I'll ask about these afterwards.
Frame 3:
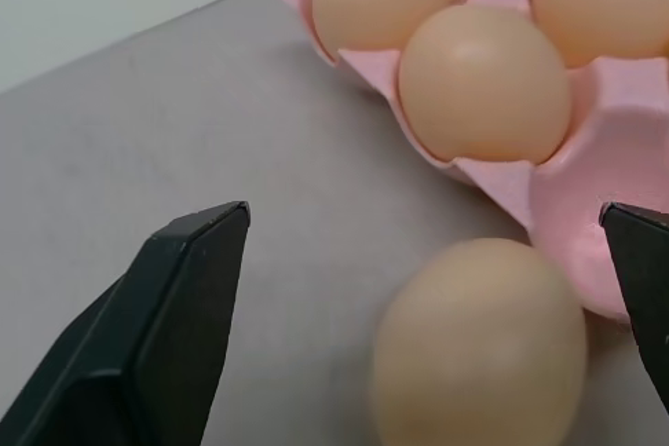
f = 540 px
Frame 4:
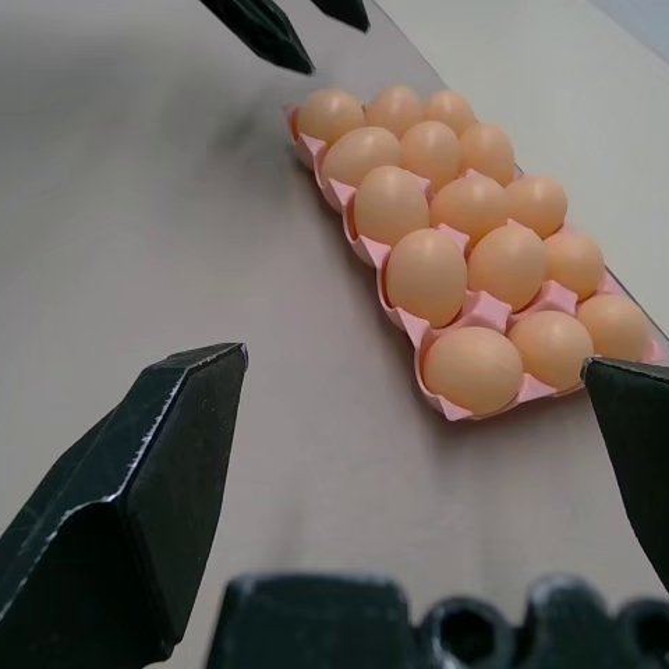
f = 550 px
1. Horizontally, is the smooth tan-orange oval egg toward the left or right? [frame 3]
right
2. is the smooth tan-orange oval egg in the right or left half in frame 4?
right
